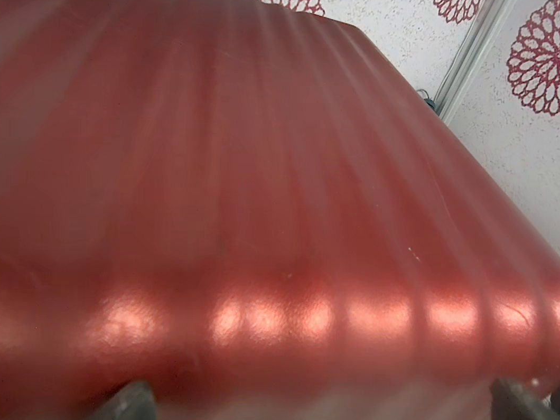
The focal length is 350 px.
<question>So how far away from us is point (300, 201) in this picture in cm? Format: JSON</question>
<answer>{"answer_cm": 14.5}</answer>
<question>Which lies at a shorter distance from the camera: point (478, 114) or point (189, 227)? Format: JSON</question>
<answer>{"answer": "point (189, 227)"}</answer>
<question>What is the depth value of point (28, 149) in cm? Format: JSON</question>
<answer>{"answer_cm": 13.8}</answer>
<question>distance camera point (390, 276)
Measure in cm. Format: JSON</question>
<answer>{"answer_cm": 13.2}</answer>
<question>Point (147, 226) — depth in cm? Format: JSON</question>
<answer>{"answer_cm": 13.0}</answer>
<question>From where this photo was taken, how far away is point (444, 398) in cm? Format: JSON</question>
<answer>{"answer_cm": 13.4}</answer>
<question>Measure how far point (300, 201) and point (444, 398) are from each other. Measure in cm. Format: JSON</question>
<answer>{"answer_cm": 9.2}</answer>
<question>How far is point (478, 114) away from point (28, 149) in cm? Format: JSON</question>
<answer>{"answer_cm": 85.7}</answer>
